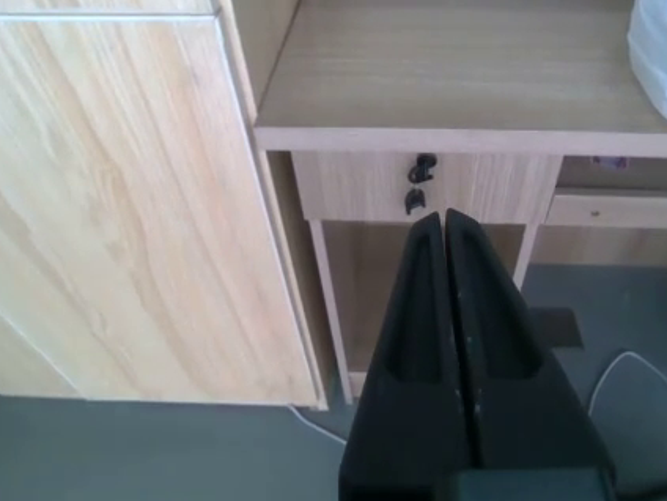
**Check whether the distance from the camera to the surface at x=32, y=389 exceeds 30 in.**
Yes.

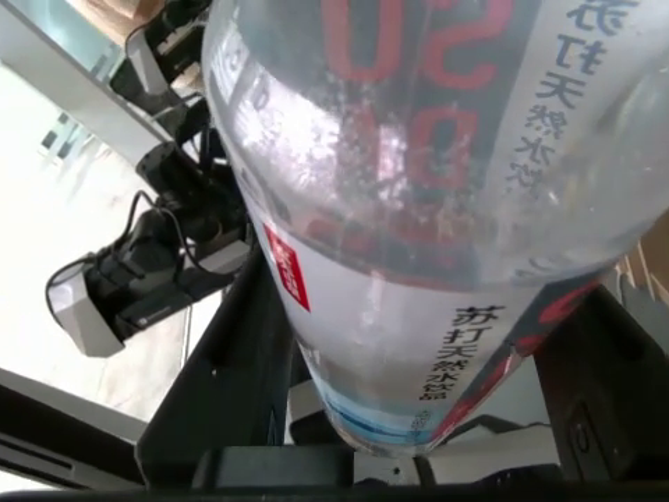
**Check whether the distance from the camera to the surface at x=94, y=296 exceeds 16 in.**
Yes.

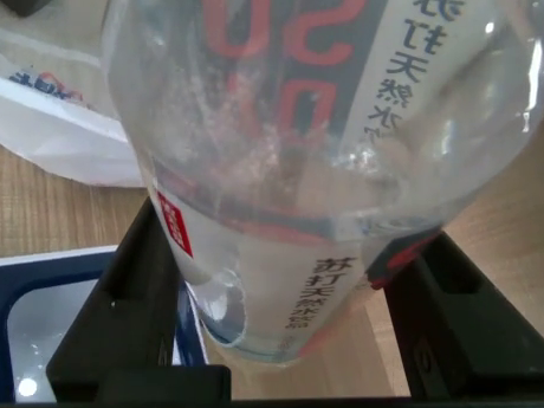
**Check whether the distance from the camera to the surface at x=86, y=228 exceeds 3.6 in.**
Yes.

